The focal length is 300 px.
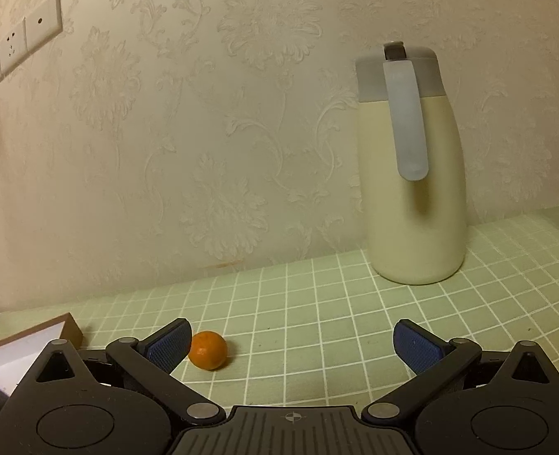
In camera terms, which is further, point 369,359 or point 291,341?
point 291,341

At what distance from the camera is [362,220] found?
0.46 meters

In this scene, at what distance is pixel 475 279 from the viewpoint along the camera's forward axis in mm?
316

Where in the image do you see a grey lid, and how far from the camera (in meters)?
(371, 80), 0.287 meters

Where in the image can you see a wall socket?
(17,42)

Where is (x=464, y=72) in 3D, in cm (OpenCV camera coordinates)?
(27.3, -23.8, 36.0)

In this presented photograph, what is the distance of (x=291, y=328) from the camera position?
331mm

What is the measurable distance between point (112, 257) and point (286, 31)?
465 millimetres

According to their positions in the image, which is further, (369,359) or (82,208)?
(82,208)

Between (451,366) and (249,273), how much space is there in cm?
40.3

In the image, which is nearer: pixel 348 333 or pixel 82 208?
pixel 348 333

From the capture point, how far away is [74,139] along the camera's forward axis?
0.42 m

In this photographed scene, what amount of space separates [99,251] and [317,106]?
1.461 ft

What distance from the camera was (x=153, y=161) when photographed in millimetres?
435

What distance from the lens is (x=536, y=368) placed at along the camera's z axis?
0.06m

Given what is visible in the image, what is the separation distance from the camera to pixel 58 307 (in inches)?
19.29

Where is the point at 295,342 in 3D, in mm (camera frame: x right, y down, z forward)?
(16, 120, 309)

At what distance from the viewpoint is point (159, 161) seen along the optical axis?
1.427 feet

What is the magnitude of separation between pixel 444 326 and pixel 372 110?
23.3 cm
